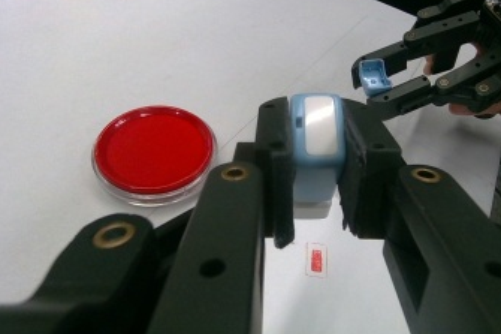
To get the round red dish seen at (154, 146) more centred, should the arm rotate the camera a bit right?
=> no
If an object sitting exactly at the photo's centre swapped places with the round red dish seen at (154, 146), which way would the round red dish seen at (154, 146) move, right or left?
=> right
